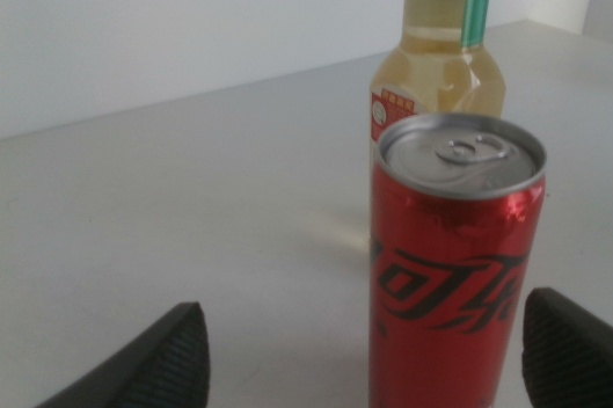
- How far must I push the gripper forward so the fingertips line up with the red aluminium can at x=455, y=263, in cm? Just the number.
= 4.6
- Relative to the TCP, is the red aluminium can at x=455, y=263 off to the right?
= yes
